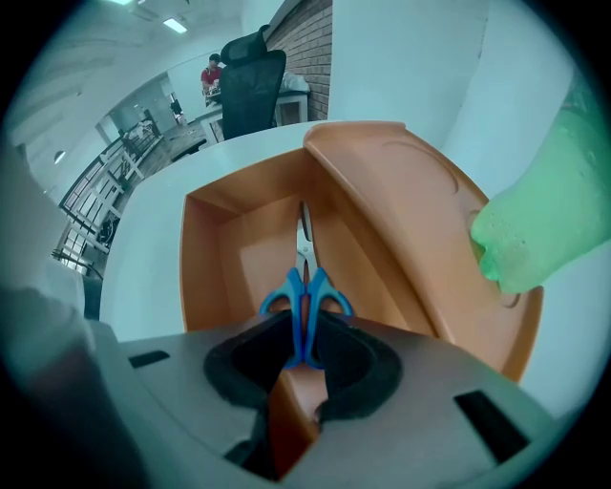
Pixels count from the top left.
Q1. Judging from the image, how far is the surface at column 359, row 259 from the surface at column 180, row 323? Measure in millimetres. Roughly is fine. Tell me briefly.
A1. Somewhere around 186 mm.

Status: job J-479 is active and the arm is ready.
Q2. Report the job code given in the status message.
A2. J-479

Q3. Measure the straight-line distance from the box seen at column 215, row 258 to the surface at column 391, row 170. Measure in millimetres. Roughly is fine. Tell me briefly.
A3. Just about 173 mm.

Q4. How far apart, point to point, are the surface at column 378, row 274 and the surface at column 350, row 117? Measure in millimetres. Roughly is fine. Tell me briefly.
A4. It comes to 410 mm.

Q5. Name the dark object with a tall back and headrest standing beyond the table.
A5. It is an office chair.

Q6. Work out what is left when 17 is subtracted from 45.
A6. Subtracting 17 from 45 leaves 28.

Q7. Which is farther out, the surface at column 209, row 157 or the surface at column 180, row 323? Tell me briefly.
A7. The surface at column 209, row 157 is farther.

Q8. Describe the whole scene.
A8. A gripper holds blue-handled scissors over an open orange-brown container on a white table. A translucent green bottle is at the right. Behind the table are a dark office chair, a brick wall section and a person in a red top in a bright room.

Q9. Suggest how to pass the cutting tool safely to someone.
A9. Blades closed, handles toward them.

